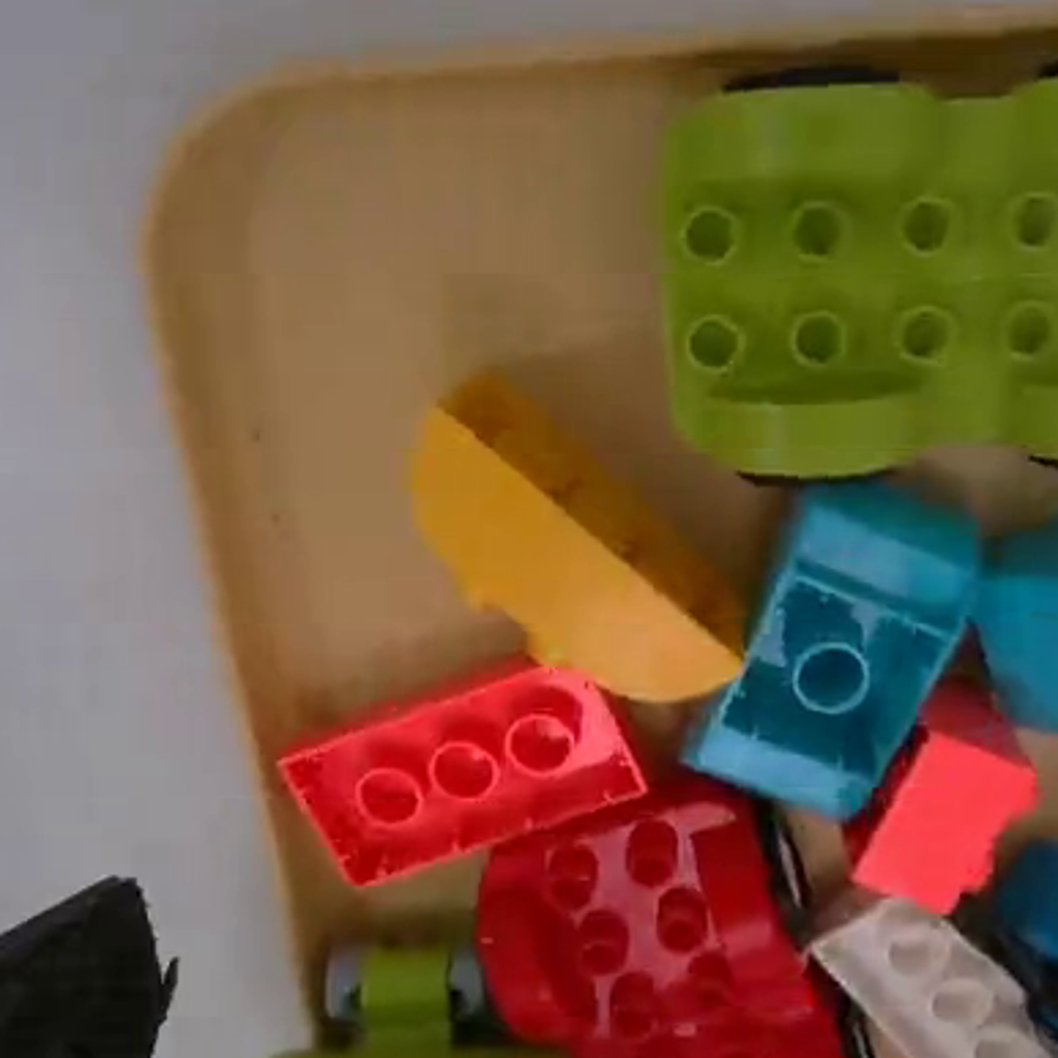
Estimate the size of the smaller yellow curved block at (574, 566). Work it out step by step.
True size ≈ 6.2 cm
Endpoints: (421, 429), (712, 690)
Apparent size = √((712 - 421)² + (690 - 429)²) = 391 px
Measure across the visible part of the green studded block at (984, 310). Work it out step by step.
True size ≈ 5.2 cm
Endpoints: (977, 98), (989, 442)
Apparent size = √((989 - 977)² + (442 - 98)²) = 344 px
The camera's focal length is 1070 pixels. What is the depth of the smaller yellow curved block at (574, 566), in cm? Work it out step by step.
Distance = focal length · true size / apparent size = 1070 · 6.2 / 391 = 17.0 cm
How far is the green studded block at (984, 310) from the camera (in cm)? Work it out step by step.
Distance = focal length · true size / apparent size = 1070 · 5.2 / 344 = 16.2 cm
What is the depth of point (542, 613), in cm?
17.2
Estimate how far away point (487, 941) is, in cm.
19.9
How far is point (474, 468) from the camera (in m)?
0.17
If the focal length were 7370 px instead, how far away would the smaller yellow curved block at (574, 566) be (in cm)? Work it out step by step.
Distance = focal length · true size / apparent size = 7370 · 6.2 / 391 = 116.9 cm
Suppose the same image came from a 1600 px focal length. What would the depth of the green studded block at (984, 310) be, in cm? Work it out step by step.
Distance = focal length · true size / apparent size = 1600 · 5.2 / 344 = 24.2 cm
